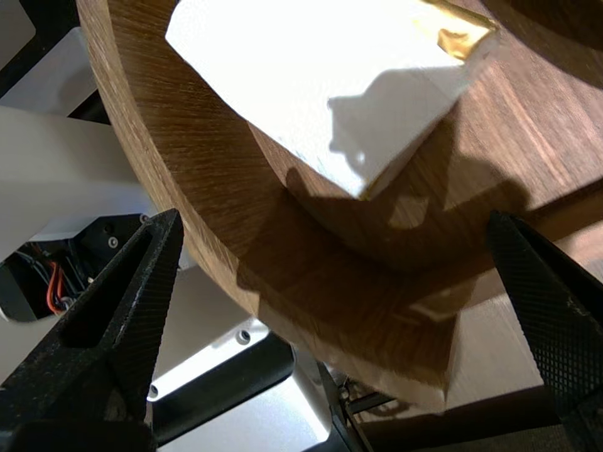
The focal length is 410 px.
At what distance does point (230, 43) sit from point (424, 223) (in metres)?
0.158

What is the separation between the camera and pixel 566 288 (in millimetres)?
82

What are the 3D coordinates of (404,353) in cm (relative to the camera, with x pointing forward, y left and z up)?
(18.3, -4.6, -5.7)

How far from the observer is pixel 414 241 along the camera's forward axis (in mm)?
267

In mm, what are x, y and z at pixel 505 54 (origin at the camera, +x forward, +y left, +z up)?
(224, -112, 94)

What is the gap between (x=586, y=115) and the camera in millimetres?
216

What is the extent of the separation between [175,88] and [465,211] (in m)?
0.191

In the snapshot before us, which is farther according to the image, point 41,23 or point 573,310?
point 41,23

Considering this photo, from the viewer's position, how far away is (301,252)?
0.242 metres

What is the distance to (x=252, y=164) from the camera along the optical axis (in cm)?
27.8

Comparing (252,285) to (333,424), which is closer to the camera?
(252,285)

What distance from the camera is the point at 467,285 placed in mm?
195

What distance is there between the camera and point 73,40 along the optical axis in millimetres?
335

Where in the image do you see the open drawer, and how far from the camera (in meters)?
[182, 144], 0.227 meters

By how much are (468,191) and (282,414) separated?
0.676 feet

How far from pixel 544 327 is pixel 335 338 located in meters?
0.108

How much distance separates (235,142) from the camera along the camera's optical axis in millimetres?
275

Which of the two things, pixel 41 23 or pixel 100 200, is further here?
pixel 41 23
